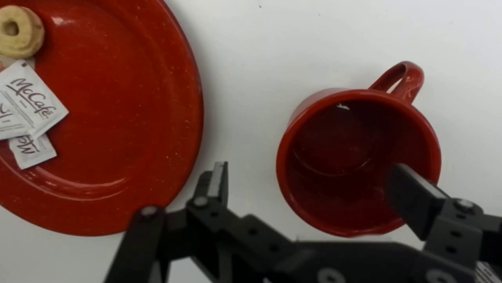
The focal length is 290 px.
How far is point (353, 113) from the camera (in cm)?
23.8
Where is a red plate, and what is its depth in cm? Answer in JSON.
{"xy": [117, 68], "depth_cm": 25.3}
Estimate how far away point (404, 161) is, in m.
0.199
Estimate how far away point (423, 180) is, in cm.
13.4
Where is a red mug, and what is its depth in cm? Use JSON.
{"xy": [358, 131], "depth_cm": 24.2}
